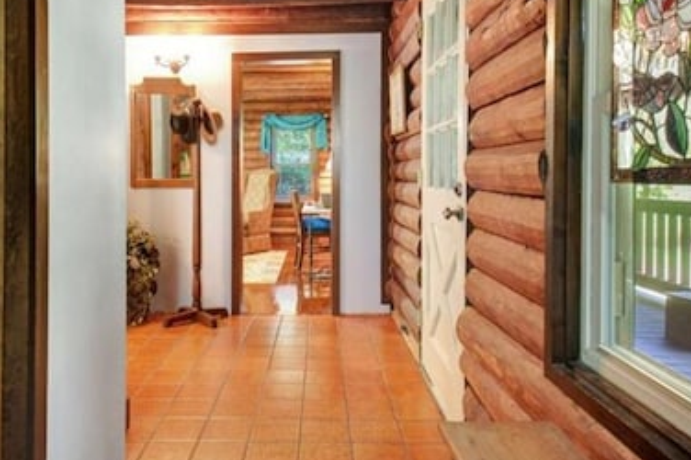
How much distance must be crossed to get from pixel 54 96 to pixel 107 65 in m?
0.45

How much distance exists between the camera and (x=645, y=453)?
1.15 m

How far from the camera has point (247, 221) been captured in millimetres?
7961

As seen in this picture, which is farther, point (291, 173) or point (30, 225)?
point (291, 173)

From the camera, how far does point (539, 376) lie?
165 centimetres

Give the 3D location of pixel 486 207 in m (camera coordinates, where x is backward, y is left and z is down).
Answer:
(-2.14, -0.51, -0.09)

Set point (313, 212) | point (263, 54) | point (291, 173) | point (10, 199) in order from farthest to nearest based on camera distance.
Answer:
point (291, 173) > point (313, 212) > point (263, 54) > point (10, 199)

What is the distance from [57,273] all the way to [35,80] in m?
0.53

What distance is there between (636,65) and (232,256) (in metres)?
3.66

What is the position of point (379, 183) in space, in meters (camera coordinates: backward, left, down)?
(-4.56, -0.25, -0.39)

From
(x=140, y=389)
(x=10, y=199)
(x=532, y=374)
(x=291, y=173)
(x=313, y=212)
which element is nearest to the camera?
(x=10, y=199)

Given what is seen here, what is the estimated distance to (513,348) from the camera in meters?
1.87

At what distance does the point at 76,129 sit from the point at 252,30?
3053mm

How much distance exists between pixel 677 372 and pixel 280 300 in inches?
160

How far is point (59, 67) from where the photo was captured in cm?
143

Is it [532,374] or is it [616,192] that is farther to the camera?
[532,374]

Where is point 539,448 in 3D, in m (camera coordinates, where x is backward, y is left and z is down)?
(-1.28, -0.40, 0.46)

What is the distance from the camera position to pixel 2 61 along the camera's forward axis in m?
1.25

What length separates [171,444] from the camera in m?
2.33

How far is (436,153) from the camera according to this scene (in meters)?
3.02

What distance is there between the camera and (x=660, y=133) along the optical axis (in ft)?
3.81

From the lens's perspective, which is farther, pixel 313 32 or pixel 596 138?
pixel 313 32

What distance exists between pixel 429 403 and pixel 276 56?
9.43ft
